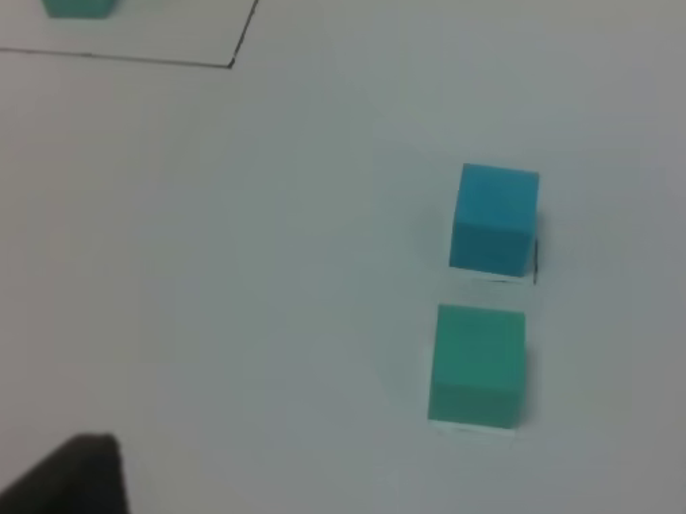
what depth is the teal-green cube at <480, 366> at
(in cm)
35.8cm
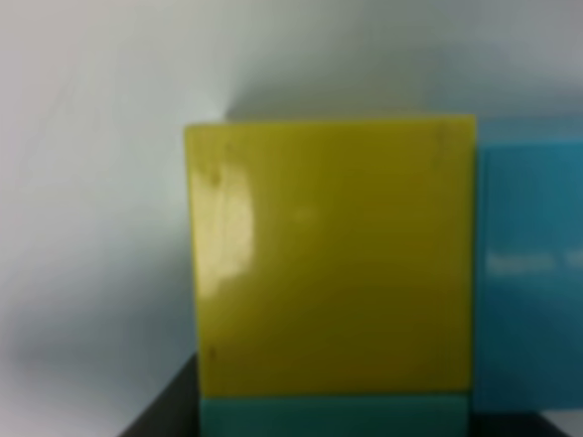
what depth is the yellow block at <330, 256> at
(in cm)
8.7cm
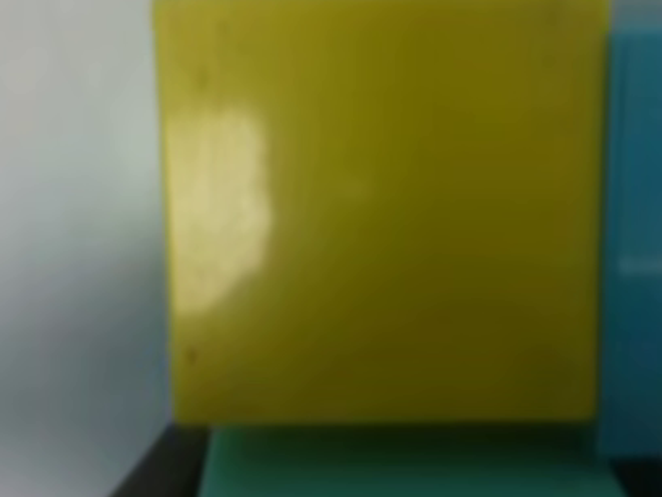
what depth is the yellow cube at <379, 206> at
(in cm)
8.9cm
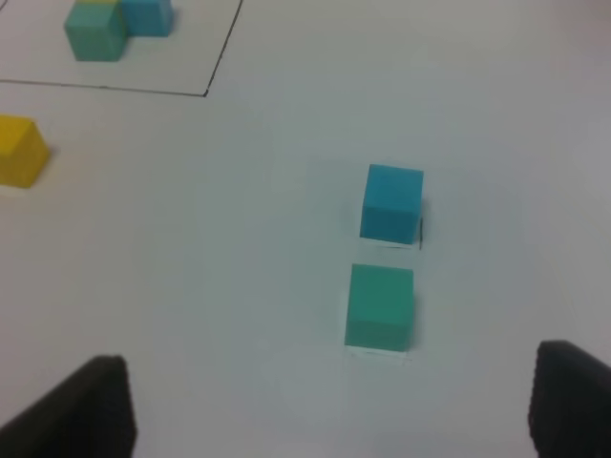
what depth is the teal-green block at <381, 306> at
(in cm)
36.1cm
